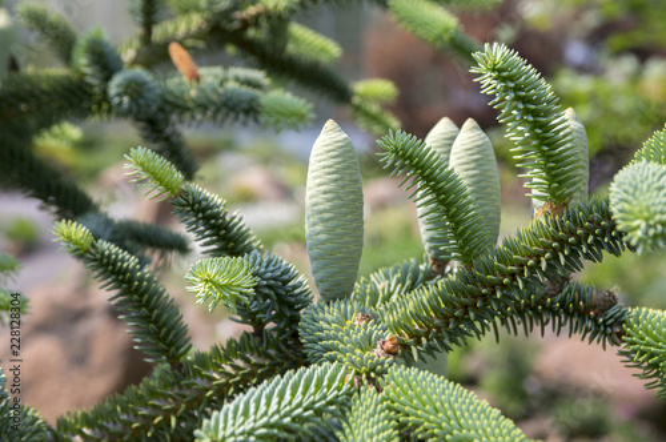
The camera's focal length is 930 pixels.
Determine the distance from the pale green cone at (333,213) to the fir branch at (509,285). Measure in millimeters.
About 116 mm apart.

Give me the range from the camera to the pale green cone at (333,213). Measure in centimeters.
57.5 cm from the camera.

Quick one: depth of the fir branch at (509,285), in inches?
Somewhere near 21.6 in.

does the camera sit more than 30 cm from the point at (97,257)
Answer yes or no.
Yes.

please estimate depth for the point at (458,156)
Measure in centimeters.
I'd say 59.5 cm.

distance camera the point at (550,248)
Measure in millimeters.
Around 536 mm.

